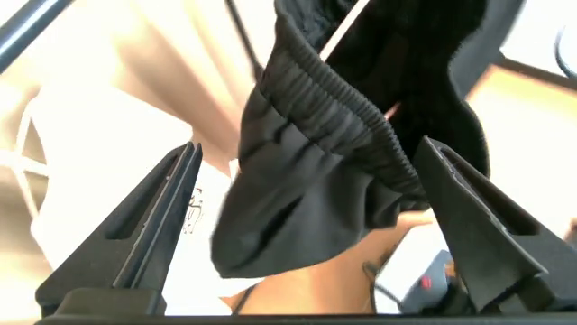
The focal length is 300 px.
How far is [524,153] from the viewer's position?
1.263 metres

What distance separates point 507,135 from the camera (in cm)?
130.8

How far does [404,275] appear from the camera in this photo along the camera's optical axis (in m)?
0.985

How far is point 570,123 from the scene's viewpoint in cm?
126.2

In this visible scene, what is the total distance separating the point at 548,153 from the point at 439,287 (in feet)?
2.699

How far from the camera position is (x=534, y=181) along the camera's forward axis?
47.73 inches

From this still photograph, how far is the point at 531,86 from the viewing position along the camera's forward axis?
135.8cm

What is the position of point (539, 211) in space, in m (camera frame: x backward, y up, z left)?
(-1.158, -0.197, -1.021)

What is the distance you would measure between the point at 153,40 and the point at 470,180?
792 millimetres

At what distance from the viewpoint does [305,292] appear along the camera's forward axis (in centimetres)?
123.2

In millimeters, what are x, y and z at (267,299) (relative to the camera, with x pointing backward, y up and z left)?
(-1252, -589, 82)

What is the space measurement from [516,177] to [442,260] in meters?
0.593

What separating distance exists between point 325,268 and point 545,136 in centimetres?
112.8

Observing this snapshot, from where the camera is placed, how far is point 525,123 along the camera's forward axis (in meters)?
1.309

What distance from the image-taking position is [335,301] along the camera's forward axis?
119.3 cm

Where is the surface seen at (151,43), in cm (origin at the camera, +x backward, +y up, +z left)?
(-72.6, 29.9, 33.9)
